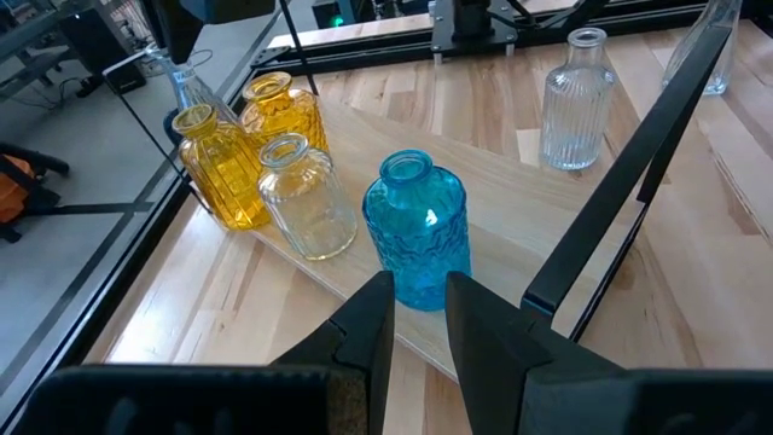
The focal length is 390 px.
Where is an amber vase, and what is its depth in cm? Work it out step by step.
Location: (221, 162)
Edges: (191, 107), (259, 225)
Size in the image = √((259 - 191)² + (225 - 107)²) = 136 px
Actual size ≈ 11.6 cm
Distance = focal length · actual size / size in the image = 390 · 11.6 / 136 = 33.3 cm
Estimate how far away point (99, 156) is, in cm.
240.0
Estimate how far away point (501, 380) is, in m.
0.068
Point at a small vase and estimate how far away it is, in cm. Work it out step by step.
Location: (414, 203)
Edges: (371, 233), (467, 226)
Size in the image = √((467 - 371)² + (233 - 226)²) = 96 px
Actual size ≈ 5.8 cm
Distance = focal length · actual size / size in the image = 390 · 5.8 / 96 = 23.6 cm
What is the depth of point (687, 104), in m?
0.172
